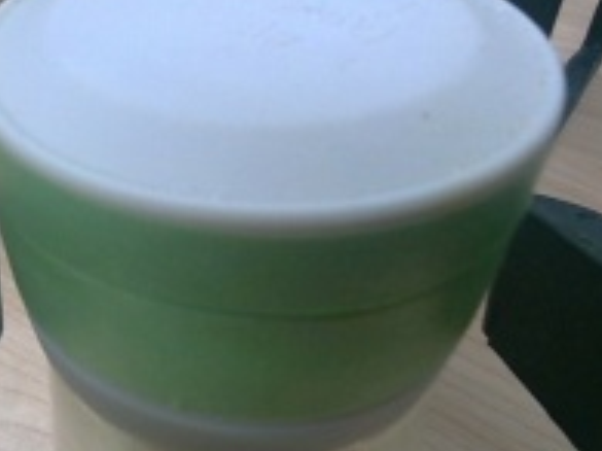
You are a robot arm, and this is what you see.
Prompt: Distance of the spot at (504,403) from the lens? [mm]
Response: About 212 mm from the camera.

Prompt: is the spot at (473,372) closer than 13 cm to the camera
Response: nope

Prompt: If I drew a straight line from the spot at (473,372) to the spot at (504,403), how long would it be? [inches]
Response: 0.5 in

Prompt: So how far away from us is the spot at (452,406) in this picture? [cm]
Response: About 20.9 cm.

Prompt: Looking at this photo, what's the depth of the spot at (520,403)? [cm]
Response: Estimated at 21.3 cm.

